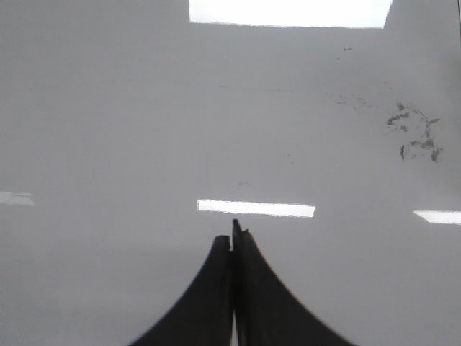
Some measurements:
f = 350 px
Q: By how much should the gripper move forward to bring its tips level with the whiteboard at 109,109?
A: The whiteboard at 109,109: 255mm.
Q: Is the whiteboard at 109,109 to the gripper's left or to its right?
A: My answer: left.
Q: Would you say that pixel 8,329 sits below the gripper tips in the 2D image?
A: Yes.
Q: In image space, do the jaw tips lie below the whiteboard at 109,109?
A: Yes.
